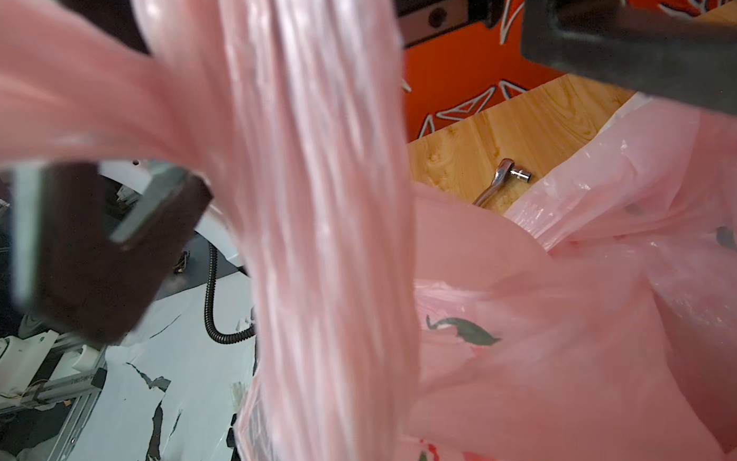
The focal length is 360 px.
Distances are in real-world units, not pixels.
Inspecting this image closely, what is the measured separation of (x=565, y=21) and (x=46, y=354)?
1.090 meters

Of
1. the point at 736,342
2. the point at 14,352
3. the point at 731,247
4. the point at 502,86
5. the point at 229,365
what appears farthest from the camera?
the point at 14,352

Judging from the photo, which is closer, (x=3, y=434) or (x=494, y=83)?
(x=494, y=83)

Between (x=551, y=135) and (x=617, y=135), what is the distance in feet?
0.558

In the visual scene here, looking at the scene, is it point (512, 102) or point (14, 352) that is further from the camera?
point (14, 352)

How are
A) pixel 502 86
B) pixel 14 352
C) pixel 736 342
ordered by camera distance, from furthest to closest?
pixel 14 352 > pixel 502 86 > pixel 736 342

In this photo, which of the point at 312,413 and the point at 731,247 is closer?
the point at 312,413

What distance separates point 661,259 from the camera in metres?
0.337

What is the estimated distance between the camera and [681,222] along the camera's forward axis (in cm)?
34.3

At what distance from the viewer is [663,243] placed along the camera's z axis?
1.124ft

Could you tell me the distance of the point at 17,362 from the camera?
2.451 ft

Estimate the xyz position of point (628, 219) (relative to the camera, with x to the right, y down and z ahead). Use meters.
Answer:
(0.238, -0.010, 0.341)

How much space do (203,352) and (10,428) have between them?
0.633m

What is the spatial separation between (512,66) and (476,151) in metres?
0.177

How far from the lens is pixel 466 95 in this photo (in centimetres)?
65.8

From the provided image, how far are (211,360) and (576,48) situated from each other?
60.6 centimetres

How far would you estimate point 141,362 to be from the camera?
636mm

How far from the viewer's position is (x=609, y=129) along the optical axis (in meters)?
0.370

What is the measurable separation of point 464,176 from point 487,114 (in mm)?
139

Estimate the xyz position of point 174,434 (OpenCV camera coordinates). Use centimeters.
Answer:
(-28.1, 27.3, 50.4)

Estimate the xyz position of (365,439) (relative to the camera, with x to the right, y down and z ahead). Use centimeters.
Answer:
(-0.1, 3.9, 7.2)

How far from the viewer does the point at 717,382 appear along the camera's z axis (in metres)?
0.282

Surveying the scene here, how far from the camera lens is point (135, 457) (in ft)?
1.677
